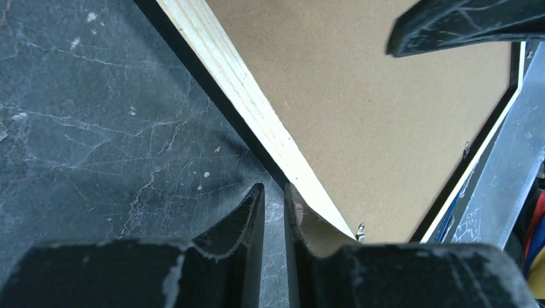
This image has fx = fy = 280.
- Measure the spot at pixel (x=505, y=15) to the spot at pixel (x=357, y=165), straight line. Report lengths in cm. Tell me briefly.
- ~13.1 cm
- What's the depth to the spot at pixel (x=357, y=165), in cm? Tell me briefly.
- About 19.5 cm from the camera.
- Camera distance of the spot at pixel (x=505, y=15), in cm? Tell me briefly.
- Roughly 7.2 cm.
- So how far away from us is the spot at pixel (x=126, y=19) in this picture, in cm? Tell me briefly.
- Roughly 10.1 cm from the viewpoint.
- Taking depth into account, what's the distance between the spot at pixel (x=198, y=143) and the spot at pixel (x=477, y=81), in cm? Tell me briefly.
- Roughly 30.1 cm in a straight line.
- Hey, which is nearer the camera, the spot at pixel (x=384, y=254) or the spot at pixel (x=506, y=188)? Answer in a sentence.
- The spot at pixel (x=384, y=254) is in front.
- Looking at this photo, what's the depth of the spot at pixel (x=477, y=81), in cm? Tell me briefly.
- Maybe 28.8 cm.
